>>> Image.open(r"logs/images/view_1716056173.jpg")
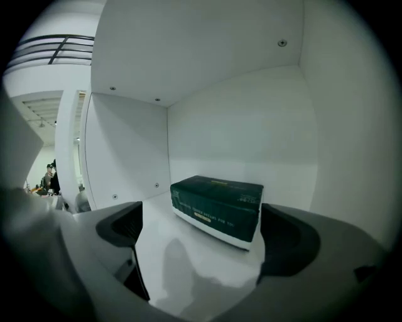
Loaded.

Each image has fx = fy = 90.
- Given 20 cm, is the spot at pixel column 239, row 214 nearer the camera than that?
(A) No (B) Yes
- B
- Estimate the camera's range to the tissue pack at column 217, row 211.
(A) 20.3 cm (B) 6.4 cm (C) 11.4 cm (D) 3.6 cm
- C
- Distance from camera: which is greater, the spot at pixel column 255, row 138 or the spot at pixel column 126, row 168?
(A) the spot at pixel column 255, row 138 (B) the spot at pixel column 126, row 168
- B
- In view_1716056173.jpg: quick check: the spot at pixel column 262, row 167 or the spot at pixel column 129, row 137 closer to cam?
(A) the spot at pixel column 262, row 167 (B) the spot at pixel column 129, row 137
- A
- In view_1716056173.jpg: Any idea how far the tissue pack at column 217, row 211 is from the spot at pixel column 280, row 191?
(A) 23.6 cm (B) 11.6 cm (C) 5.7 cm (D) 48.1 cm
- B
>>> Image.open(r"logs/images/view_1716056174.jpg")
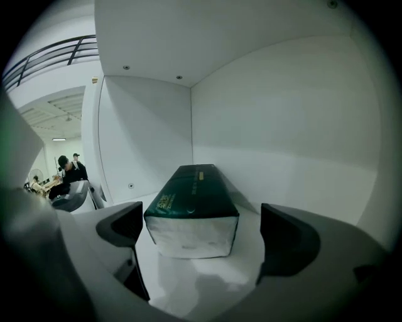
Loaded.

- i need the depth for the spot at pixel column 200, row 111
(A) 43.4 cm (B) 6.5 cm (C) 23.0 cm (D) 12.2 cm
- C
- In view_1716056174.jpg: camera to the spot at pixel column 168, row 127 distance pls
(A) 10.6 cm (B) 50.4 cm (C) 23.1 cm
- C
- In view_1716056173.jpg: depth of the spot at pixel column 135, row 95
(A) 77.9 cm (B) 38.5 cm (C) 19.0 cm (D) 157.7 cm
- C
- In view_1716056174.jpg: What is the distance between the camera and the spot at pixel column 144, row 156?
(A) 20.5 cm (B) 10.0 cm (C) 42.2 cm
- A
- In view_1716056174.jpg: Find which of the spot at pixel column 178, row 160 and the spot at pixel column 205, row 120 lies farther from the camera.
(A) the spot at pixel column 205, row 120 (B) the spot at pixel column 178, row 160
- B
